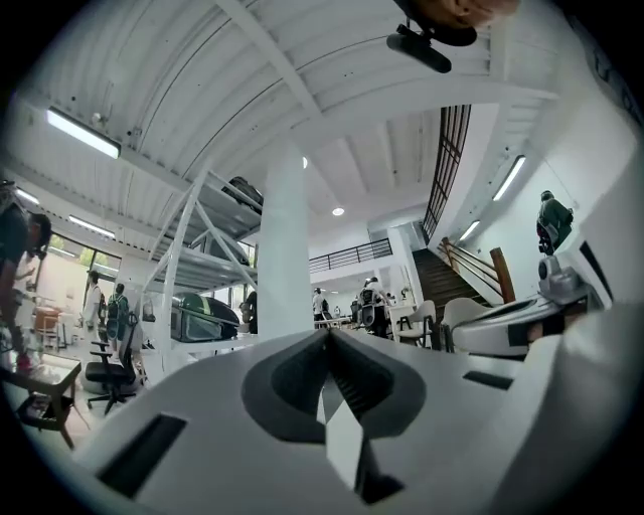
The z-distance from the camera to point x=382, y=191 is 649.2 cm.
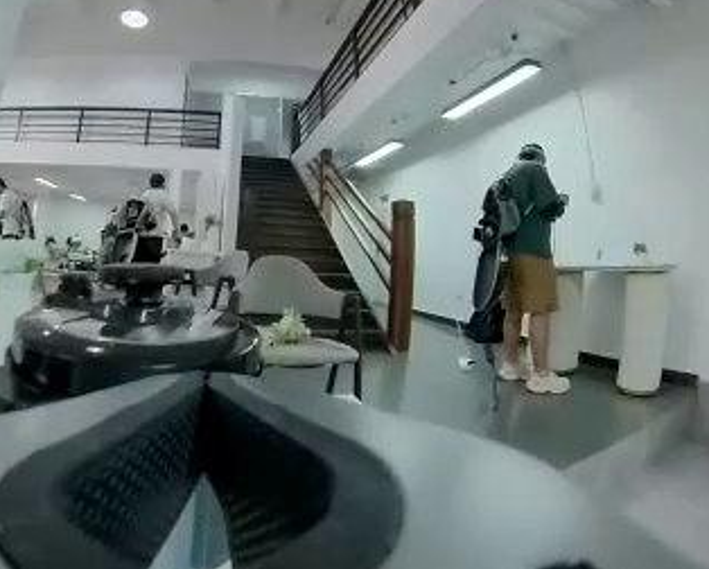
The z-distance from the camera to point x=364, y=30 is 353.1 cm.
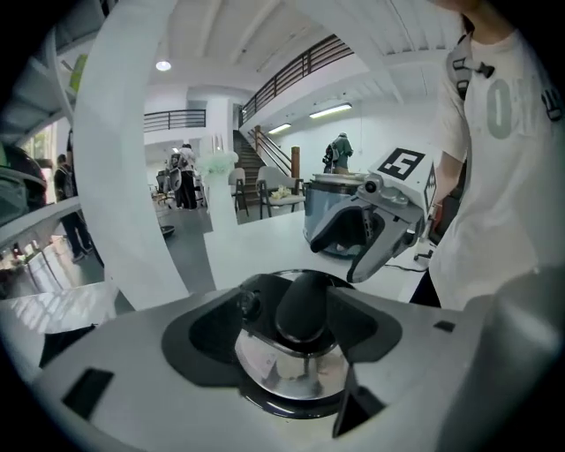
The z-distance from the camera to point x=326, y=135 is 329.5 cm.
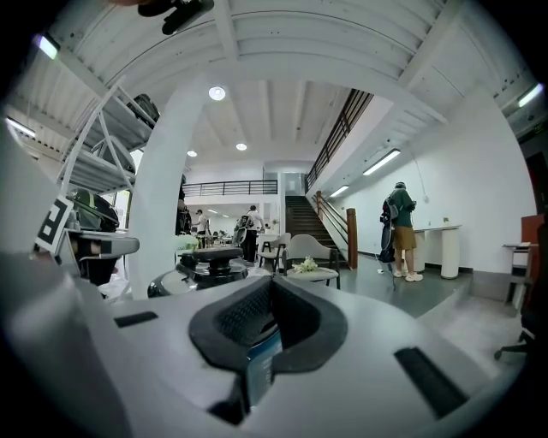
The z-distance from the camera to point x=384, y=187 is 265.7 cm.
